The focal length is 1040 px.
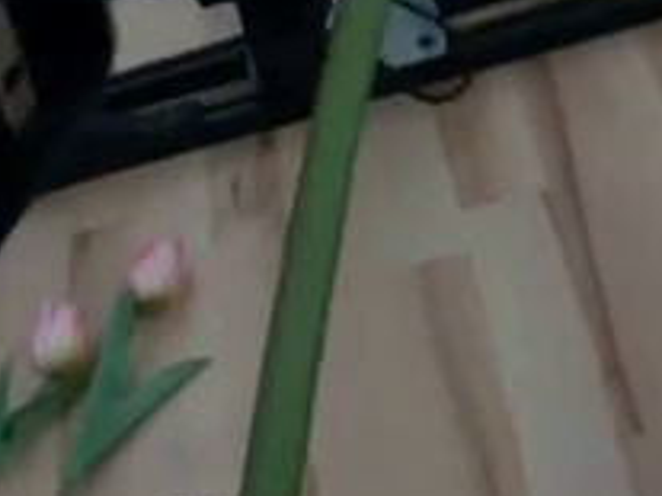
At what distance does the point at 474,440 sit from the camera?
0.500m

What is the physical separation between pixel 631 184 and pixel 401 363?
5.90 inches

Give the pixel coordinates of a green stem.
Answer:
(311, 280)

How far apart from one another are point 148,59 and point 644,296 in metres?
0.364

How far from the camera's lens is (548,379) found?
513 mm

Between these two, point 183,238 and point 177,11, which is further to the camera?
point 177,11

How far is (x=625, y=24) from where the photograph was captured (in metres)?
0.643

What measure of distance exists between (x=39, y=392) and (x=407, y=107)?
0.272 meters

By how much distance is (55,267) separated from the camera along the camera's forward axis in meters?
0.626

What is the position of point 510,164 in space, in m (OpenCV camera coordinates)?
(0.092, -0.043, 0.601)

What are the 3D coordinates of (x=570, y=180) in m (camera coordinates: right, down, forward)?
(0.120, -0.033, 0.586)

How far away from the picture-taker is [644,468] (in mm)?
477

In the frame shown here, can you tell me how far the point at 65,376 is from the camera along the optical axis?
557 millimetres

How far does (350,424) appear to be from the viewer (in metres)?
0.518

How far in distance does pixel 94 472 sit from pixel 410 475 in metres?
0.163

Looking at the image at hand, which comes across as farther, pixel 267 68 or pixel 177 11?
pixel 177 11

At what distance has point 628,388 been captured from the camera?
503 millimetres

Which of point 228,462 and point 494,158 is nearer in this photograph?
point 228,462
